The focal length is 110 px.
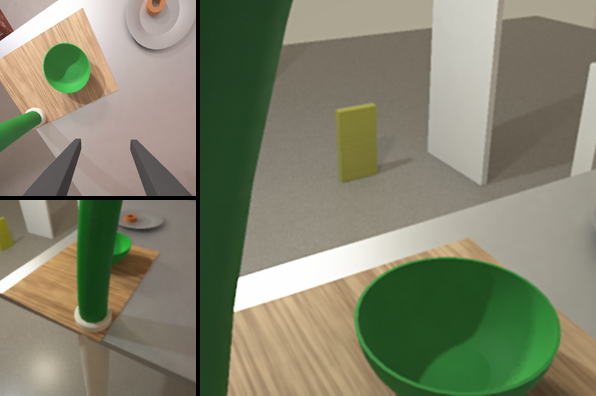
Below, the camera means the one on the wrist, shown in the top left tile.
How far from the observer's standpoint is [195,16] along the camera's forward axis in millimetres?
395

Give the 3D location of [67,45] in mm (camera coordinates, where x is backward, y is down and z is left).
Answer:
(-390, -180, 104)

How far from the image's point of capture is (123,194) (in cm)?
53.5

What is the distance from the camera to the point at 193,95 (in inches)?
17.50

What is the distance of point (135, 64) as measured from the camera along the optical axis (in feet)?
1.453

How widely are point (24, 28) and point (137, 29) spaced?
43.6cm

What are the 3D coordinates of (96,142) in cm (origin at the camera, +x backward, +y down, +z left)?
(-50.1, 22.2, 0.6)

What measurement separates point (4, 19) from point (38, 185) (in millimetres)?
1618

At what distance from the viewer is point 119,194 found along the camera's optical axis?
537mm

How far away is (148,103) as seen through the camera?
0.460 metres

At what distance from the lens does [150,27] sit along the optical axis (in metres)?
0.419

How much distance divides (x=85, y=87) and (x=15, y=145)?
1575 millimetres

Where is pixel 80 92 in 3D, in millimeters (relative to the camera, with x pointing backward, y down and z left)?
(-469, -20, 75)

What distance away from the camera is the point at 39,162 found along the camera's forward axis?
4.640ft

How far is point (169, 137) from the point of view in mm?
476
